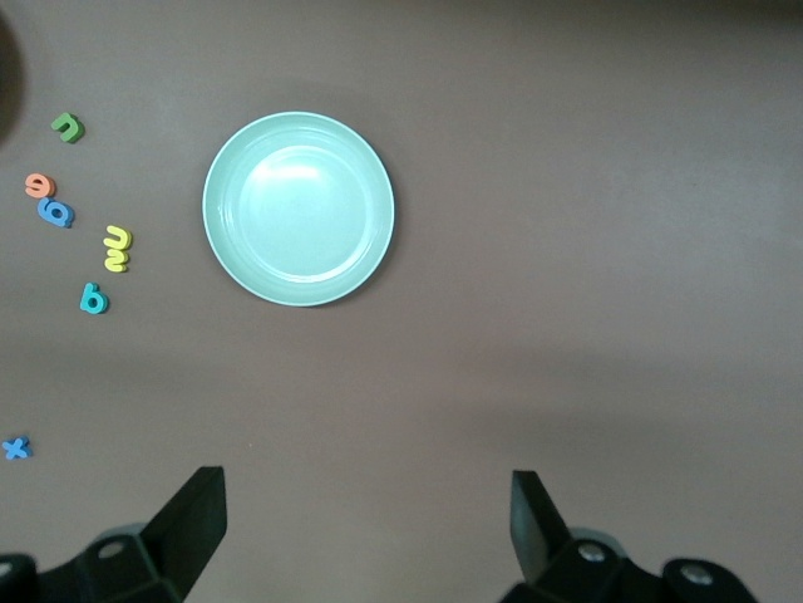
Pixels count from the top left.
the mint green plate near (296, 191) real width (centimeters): 19.8
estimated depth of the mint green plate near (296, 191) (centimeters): 52.0
